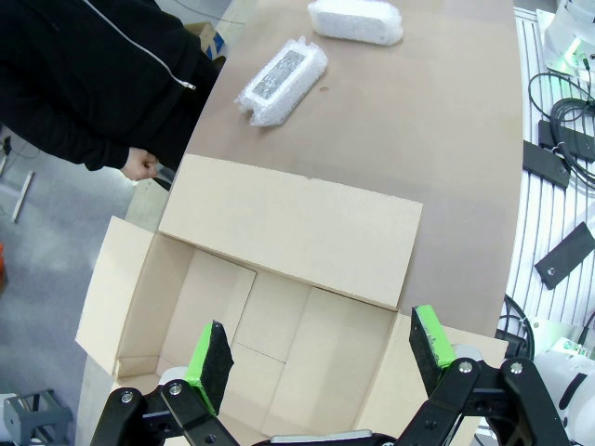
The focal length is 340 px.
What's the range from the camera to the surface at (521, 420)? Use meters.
0.07 meters.

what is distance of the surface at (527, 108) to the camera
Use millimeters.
590 millimeters.

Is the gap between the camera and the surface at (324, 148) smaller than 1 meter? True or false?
True.

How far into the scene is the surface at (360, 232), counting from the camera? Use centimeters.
38 centimeters.

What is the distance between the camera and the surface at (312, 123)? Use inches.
22 inches.

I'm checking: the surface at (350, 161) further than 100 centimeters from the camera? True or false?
False.

